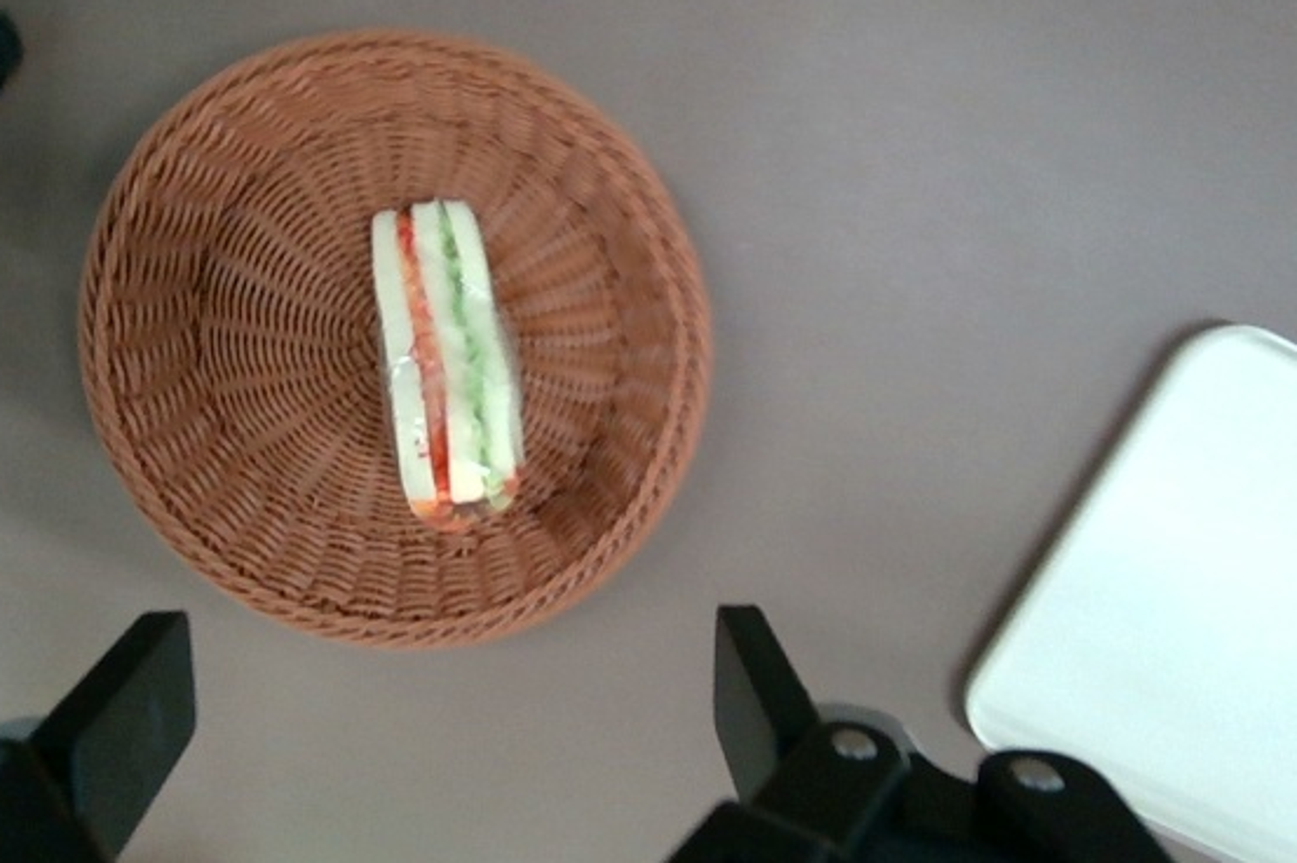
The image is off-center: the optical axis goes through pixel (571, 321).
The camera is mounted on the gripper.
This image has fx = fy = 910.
[request] How is the sandwich positioned relative to the camera? Give its x, y, z in millimetres, where the axes are x right, y down, z forward.
[reply] (-55, 19, 396)
